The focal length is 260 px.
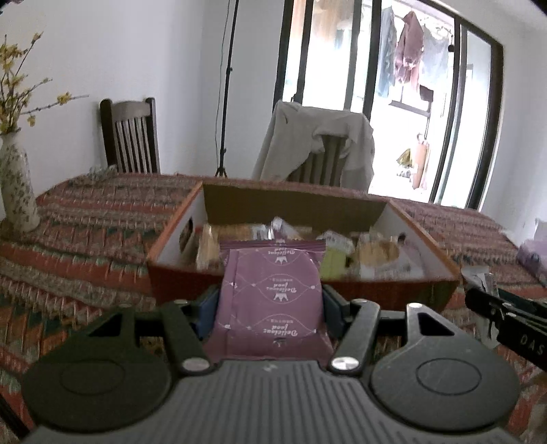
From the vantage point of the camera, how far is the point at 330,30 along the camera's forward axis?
5.908 ft

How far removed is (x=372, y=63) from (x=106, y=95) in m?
1.93

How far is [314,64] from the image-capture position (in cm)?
173.6

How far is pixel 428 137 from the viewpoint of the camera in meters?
3.32

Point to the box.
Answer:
(441,254)

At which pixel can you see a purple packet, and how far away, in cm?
(272, 290), 13.1 cm

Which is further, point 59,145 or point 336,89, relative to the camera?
point 336,89

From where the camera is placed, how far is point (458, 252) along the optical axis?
16.49 inches

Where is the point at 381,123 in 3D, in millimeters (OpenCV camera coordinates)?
(1567, -1490, 3227)

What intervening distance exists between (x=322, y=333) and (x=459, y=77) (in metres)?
2.75

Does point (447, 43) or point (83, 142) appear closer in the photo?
point (83, 142)

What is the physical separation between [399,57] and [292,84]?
147.5 cm

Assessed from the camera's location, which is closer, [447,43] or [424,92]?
[447,43]

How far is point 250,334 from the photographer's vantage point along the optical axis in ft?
0.37

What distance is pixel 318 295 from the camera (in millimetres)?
129

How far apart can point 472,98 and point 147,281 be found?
317.1 centimetres

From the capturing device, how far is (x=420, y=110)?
315.8cm

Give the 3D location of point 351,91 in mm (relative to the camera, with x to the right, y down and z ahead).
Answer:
(651, -1108, 1801)

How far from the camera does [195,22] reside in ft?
4.12
